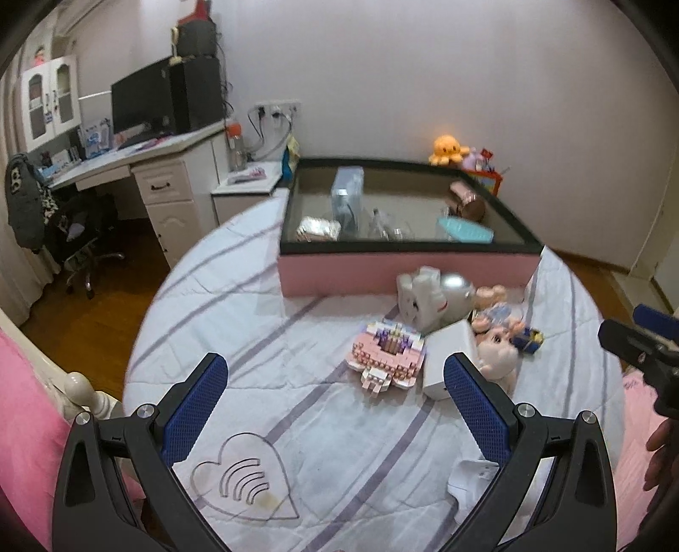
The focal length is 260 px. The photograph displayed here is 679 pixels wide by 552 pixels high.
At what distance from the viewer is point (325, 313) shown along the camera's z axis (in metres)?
0.225

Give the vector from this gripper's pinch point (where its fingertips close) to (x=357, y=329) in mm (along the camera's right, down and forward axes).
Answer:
(21, 7, 82)

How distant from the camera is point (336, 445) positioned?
0.141 metres

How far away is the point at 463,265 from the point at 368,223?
138 millimetres

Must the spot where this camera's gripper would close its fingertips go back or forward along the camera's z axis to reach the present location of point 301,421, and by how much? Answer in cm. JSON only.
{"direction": "forward", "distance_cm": 2.2}

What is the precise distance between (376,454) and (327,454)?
3.1 cm

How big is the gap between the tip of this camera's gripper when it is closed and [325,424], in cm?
6.4

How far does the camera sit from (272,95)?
1084mm

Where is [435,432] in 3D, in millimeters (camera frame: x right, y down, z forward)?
(69, 104, 145)

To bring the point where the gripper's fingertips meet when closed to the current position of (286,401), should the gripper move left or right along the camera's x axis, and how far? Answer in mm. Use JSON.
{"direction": "left", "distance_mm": 32}

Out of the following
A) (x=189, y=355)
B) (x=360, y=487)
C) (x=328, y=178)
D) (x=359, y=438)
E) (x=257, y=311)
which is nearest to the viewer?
(x=360, y=487)

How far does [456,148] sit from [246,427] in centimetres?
132.0

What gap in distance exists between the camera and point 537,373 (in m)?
0.171

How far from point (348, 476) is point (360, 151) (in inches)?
55.19

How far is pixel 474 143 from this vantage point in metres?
1.143

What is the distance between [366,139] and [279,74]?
582 mm

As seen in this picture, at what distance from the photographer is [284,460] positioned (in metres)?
0.131

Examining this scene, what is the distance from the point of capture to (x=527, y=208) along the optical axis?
1.332 metres

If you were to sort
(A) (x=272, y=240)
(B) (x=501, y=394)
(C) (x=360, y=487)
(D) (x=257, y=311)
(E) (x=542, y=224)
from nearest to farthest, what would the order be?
(B) (x=501, y=394) → (C) (x=360, y=487) → (D) (x=257, y=311) → (A) (x=272, y=240) → (E) (x=542, y=224)

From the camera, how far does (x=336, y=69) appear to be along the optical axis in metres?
0.975

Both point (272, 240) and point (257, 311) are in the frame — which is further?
point (272, 240)

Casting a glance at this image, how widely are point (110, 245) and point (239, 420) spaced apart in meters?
1.976

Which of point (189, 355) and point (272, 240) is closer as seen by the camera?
point (189, 355)

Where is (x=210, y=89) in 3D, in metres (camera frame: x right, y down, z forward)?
(-0.593, -0.920, 0.913)

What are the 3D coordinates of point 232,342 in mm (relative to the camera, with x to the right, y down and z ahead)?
(-81, 51, 197)

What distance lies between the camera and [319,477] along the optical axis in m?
0.124

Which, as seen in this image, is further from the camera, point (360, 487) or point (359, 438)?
point (359, 438)
